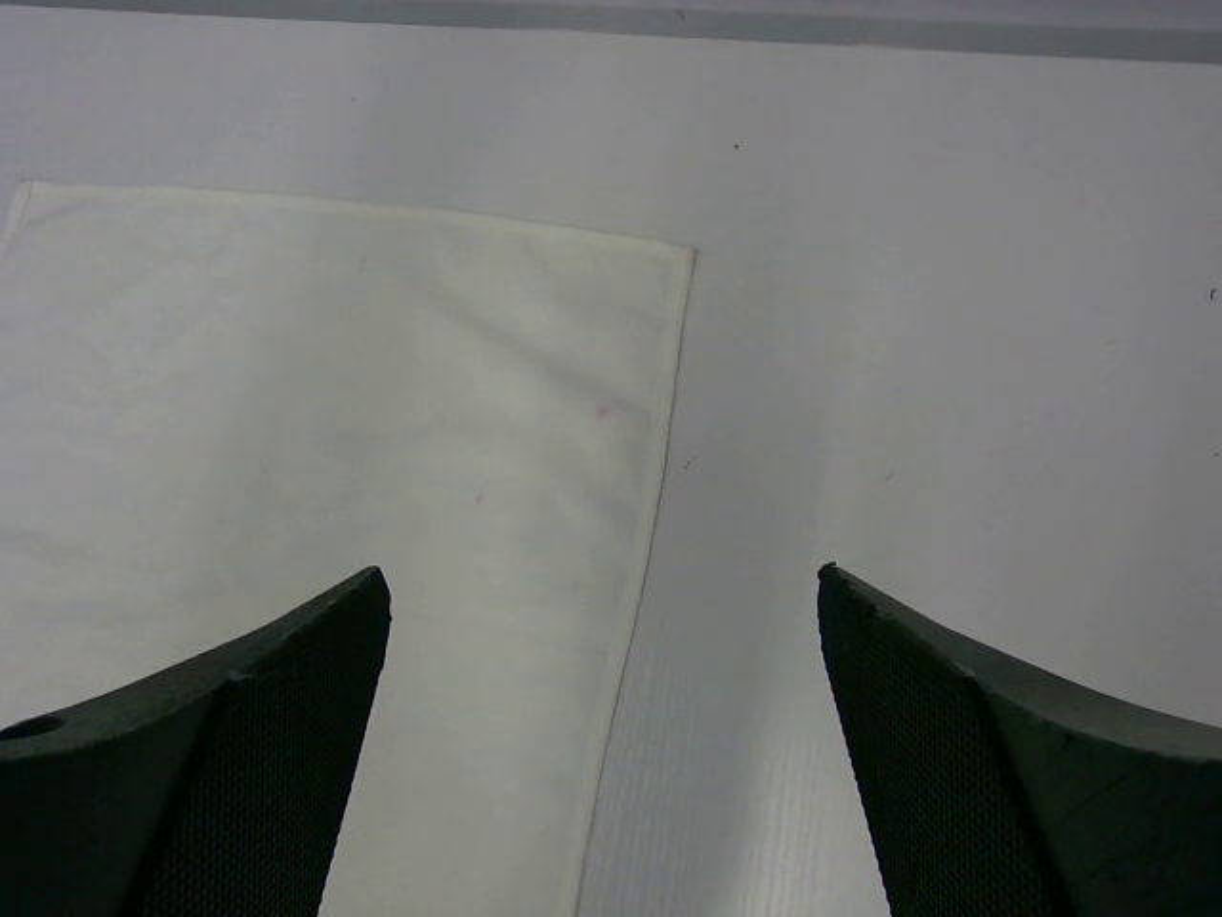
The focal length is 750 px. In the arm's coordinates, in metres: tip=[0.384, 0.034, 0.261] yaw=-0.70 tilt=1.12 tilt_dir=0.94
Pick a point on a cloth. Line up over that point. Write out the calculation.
Cloth: at (264, 396)
Where the gripper would land: (669, 620)
Offset right in the image ~ -0.244 m
Offset up in the image ~ 0.137 m
Image right, in the arm's axes = (cos(yaw), sin(yaw)) = (cos(-0.70), sin(-0.70)) = (0.765, -0.644)
Image up, in the arm's axes = (-sin(yaw), cos(yaw)) = (0.644, 0.765)
Move = offset right * image right + offset up * image up = -0.244 * (0.765, -0.644) + 0.137 * (0.644, 0.765) = (-0.098, 0.262) m
Goal = tip + move = (0.384, 0.034) + (-0.098, 0.262) = (0.286, 0.296) m
Distance to move = sqrt((-0.098)**2 + 0.262**2) = 0.280 m
Already lined up (within 0.02 m)? 0.280 >= 0.02, so no
